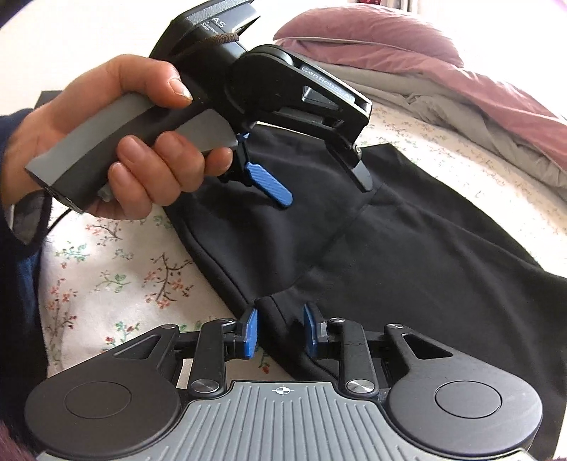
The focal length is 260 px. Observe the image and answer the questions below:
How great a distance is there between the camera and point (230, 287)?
0.18 meters

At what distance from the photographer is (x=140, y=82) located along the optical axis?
0.11 m

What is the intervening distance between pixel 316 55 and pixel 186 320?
89.4 cm

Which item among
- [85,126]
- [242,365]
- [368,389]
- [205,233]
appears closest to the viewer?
[368,389]

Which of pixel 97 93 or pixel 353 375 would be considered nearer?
pixel 353 375

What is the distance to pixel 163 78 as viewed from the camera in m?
0.11

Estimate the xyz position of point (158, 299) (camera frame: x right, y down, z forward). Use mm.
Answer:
(-108, 43, 201)

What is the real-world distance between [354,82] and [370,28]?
196mm

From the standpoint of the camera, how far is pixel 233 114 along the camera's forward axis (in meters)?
0.15

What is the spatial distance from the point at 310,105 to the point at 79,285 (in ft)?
0.84

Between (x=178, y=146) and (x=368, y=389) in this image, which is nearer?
(x=368, y=389)

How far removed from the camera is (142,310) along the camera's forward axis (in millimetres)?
192

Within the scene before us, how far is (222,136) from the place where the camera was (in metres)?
0.16

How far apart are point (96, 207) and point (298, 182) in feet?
0.62

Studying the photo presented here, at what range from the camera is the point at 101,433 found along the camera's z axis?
3.4 centimetres

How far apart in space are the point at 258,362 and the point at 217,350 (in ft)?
0.29

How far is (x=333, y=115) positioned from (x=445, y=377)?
154mm

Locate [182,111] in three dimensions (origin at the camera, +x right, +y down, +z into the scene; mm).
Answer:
(-64, -82, 137)

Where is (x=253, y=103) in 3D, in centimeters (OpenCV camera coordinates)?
(-2.1, -9.1, 15.0)

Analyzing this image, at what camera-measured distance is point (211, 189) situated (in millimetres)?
261

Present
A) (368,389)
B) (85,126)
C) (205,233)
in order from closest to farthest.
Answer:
(368,389) → (85,126) → (205,233)

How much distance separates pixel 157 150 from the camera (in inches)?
5.15

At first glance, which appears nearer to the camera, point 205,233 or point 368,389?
point 368,389
